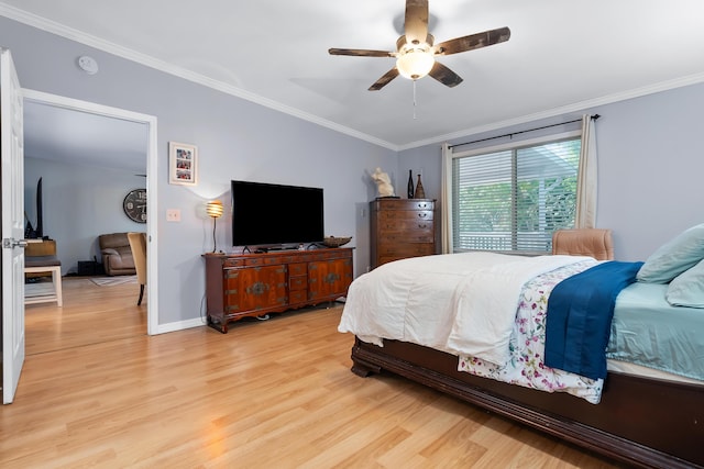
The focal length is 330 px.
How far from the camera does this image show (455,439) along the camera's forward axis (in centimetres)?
153

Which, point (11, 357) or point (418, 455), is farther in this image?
point (11, 357)

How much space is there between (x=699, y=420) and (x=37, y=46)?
4.33 m

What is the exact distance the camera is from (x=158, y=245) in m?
3.11

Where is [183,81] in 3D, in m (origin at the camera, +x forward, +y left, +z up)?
(3.25, 1.66, 1.50)

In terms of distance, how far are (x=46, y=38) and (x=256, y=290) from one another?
2.62m

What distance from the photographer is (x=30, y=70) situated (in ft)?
8.14

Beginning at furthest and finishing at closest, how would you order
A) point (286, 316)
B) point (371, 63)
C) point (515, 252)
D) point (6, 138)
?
1. point (515, 252)
2. point (286, 316)
3. point (371, 63)
4. point (6, 138)

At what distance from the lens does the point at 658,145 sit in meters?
3.46

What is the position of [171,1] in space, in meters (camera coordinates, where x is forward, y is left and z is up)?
(2.24, 1.23, 1.58)

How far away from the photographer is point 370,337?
2.12 metres

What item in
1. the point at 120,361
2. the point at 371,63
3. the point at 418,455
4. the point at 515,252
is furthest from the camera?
the point at 515,252

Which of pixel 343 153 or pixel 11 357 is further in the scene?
pixel 343 153

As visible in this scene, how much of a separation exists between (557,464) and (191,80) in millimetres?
3984

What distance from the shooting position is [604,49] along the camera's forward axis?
2.81 meters

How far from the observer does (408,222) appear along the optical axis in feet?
16.1

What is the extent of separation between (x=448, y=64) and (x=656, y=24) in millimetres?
1500

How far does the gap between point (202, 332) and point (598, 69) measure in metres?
4.56

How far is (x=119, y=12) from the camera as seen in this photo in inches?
93.3

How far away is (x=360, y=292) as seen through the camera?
7.06 feet

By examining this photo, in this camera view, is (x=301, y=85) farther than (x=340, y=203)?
No

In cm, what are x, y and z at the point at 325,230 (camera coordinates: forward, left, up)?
(461, 38, 6)

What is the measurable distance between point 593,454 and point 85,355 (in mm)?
3350
